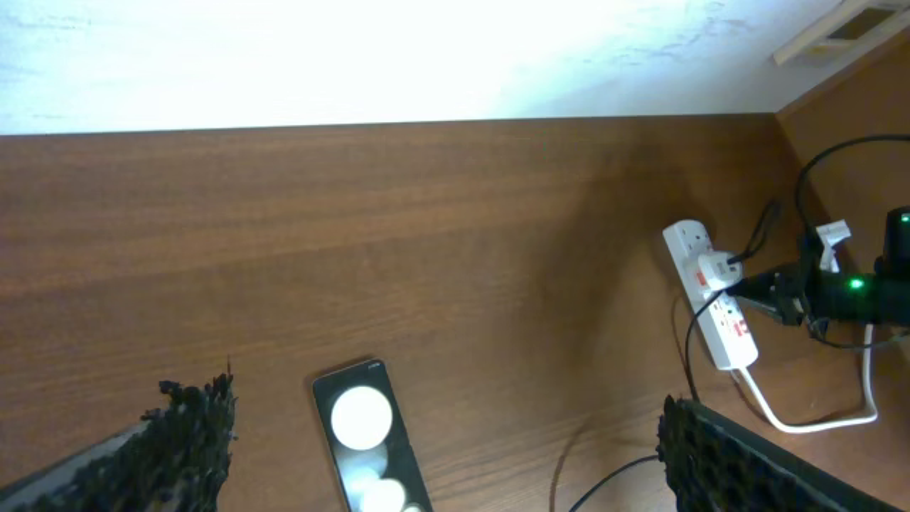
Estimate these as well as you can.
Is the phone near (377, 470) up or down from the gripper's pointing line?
Down.
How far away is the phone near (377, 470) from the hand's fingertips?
37.1 centimeters.
